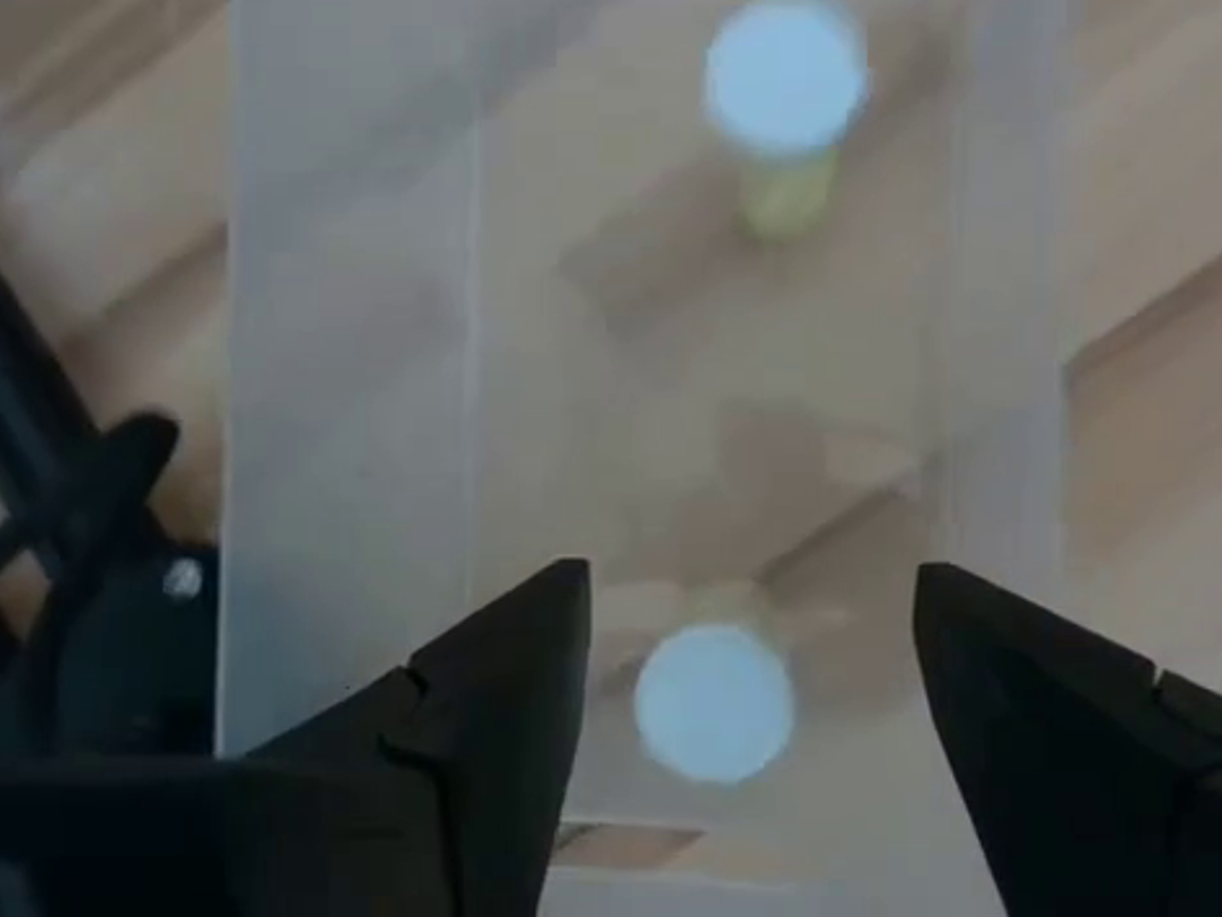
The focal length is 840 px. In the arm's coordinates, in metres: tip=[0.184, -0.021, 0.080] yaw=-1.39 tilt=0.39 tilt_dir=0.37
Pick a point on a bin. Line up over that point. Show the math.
Bin: at (371, 374)
Spot straight below the gripper: (760, 547)
Error right in the picture ≈ -0.102 m
Error up in the picture ≈ 0.046 m
Picture right, in the arm's axes = (cos(yaw), sin(yaw)) = (cos(-1.39), sin(-1.39)) = (0.180, -0.984)
Picture up, in the arm's axes = (-sin(yaw), cos(yaw)) = (0.984, 0.180)
Move = error right × picture right + error up × picture up = -0.102 × (0.180, -0.984) + 0.046 × (0.984, 0.180) = (0.027, 0.109) m
Goal = tip + move = (0.184, -0.021) + (0.027, 0.109) = (0.211, 0.088) m
Length of the move = √(0.027² + 0.109²) = 0.112 m
Lined up already (within 0.02 m)? 0.112 ≥ 0.02, so no
